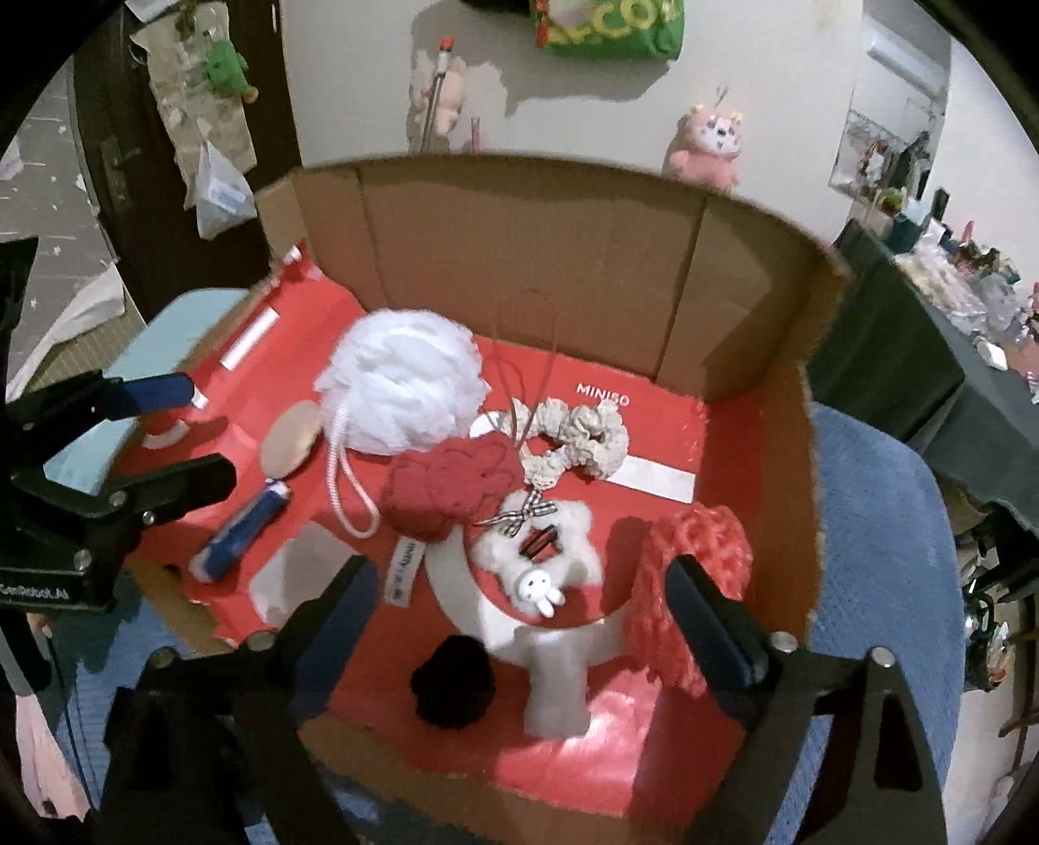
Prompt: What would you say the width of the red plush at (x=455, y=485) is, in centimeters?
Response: about 3.9 cm

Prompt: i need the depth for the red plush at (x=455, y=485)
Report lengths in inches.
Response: about 7.1 in

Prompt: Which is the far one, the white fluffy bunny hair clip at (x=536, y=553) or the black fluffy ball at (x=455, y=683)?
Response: the white fluffy bunny hair clip

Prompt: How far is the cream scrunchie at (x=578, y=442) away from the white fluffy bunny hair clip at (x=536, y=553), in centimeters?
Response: about 6.0 cm

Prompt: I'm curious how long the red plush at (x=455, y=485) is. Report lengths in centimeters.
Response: about 7.2 cm

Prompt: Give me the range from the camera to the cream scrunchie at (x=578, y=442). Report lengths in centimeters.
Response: about 20.3 cm

